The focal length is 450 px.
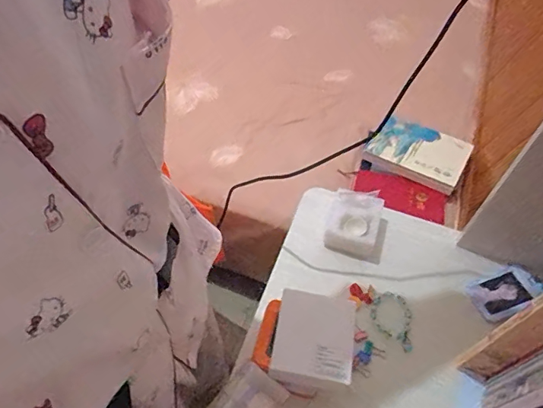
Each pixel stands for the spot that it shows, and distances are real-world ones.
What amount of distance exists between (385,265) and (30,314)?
59.5 centimetres

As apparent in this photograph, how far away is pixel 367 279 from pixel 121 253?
0.502 meters

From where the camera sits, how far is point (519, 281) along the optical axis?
2.362 ft

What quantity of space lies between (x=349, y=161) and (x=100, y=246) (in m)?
0.958

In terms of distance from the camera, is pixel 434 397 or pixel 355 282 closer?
pixel 434 397

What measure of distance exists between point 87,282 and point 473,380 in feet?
1.840

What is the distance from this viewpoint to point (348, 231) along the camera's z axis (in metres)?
0.720

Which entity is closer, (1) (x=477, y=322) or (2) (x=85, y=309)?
(2) (x=85, y=309)

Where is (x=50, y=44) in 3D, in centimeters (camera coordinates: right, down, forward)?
(-9.5, -6.8, 19.5)

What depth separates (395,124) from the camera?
1.217m

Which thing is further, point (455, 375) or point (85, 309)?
point (455, 375)

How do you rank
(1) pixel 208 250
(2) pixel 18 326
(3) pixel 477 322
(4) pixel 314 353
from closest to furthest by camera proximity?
(2) pixel 18 326
(4) pixel 314 353
(1) pixel 208 250
(3) pixel 477 322

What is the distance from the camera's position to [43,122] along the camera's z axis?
19.8cm

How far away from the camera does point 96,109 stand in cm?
22.6

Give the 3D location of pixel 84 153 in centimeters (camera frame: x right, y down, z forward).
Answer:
(-9.3, -2.5, 22.4)

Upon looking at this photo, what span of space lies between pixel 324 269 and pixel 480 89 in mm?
1041

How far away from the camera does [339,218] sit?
73.4 cm

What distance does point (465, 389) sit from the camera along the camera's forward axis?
2.024 feet

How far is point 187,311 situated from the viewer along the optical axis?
47.0 centimetres

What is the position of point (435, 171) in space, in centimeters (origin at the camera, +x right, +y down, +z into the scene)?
(40.0, -7.9, 110.7)

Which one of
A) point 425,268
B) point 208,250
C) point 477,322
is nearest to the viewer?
point 208,250

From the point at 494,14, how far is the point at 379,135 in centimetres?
92.1

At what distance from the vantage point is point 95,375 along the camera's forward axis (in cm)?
31.7
